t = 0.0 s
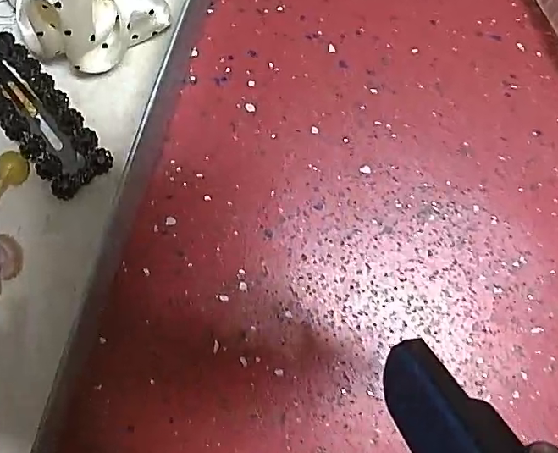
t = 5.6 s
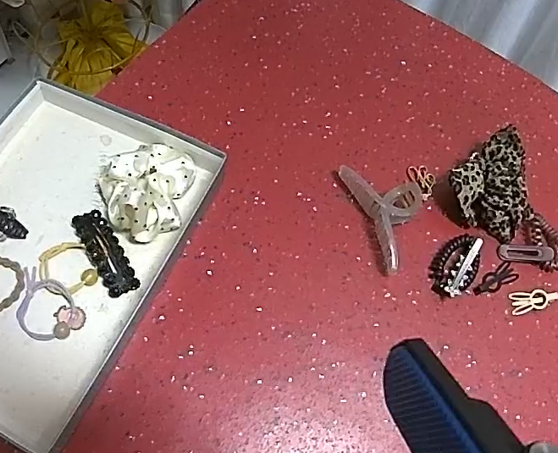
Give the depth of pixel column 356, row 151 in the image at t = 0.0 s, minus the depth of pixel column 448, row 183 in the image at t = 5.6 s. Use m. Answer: -0.296 metres.
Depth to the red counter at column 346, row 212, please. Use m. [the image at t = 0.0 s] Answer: 0.201 metres.
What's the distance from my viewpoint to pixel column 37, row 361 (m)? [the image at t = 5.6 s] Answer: 0.368 metres.
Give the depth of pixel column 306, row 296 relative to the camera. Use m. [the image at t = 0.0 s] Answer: 0.198 metres.
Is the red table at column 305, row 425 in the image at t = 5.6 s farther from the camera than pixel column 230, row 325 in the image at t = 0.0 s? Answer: Yep.
